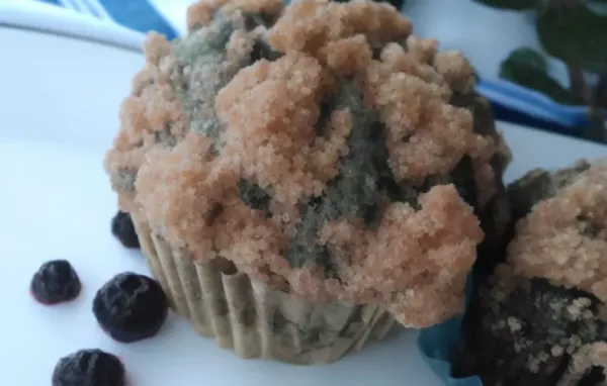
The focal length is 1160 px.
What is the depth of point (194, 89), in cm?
20.3
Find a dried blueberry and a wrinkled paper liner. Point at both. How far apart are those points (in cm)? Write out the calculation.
Dried blueberry: pixel (131, 307), depth ≈ 22.0 cm
Wrinkled paper liner: pixel (259, 309), depth ≈ 20.7 cm
Difference across the image ≈ 2.5 cm
Depth difference = 22.0 - 20.7 = 1.3 cm
Distance = sqrt(difference across the image^2 + depth difference^2) = sqrt(2.5^2 + 1.3^2) = 2.8 cm
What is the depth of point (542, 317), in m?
0.20
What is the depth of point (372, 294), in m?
0.19
